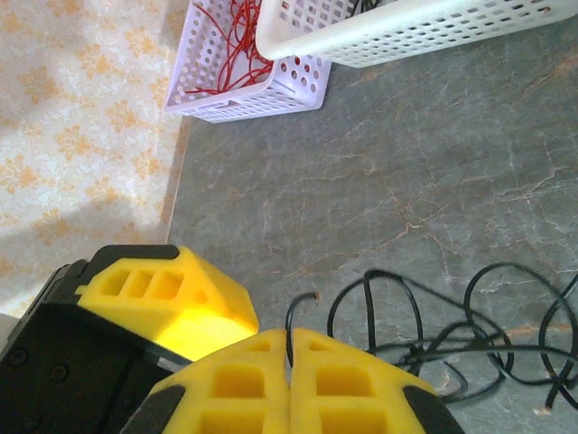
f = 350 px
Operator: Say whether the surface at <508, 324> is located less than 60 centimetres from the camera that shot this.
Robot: Yes.
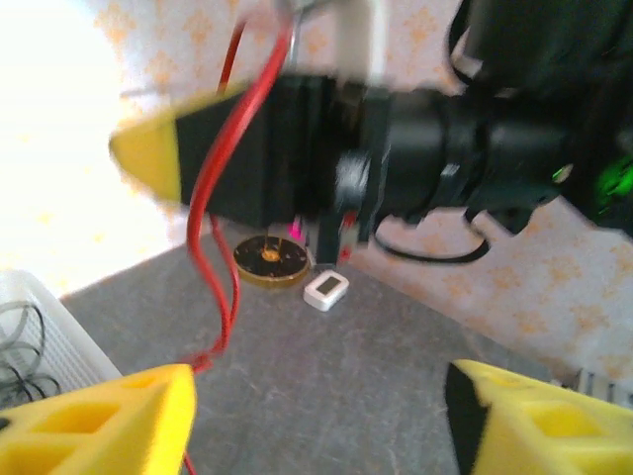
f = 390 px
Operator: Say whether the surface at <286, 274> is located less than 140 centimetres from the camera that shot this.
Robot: Yes.
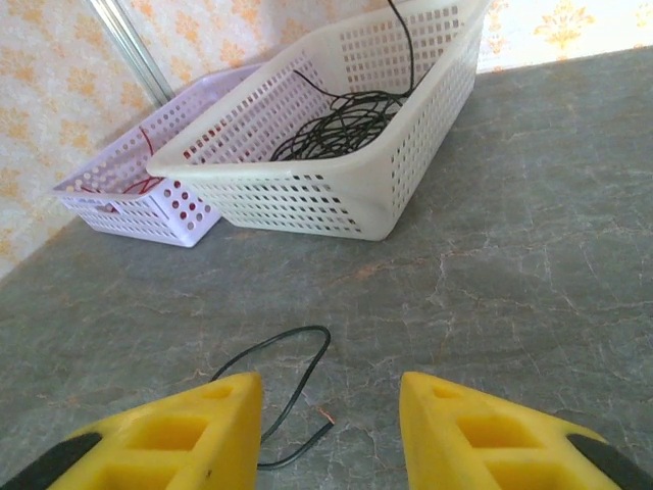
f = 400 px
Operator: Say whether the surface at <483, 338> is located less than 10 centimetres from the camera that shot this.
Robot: No.
